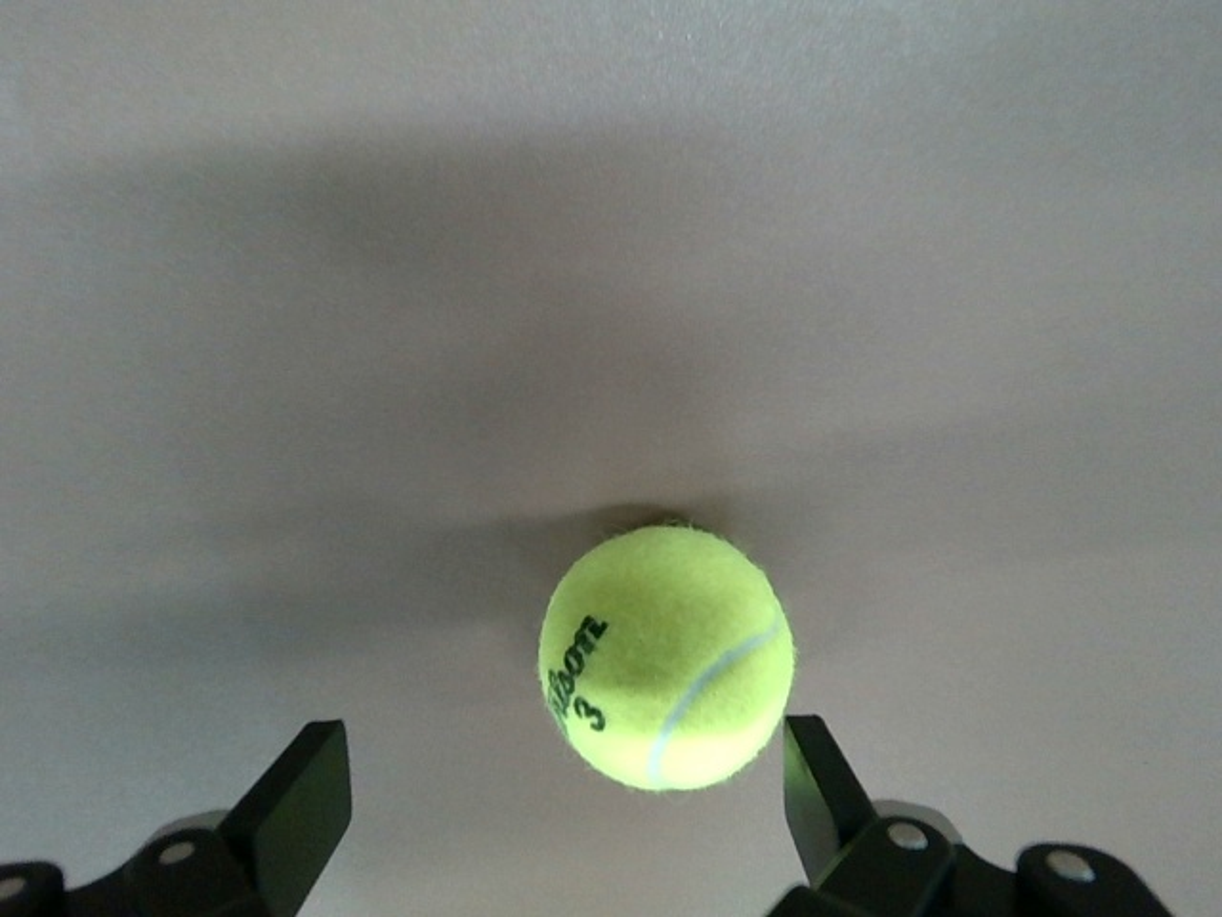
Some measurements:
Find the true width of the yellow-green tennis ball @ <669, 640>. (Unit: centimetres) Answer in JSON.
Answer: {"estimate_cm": 6.4}
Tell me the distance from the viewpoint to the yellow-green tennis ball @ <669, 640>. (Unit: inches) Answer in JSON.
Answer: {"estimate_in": 6.9}
